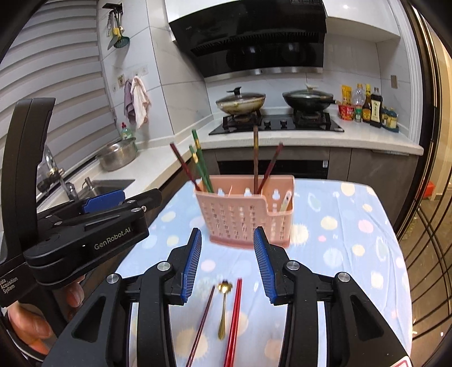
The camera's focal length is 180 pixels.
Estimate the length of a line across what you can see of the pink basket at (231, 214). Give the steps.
Physical size: about 15.2 cm
Edges: (244, 175), (244, 246)
Size in the image = 246 - 175 = 71 px
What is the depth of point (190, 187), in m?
0.627
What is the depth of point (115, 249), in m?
0.084
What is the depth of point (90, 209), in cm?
13.9
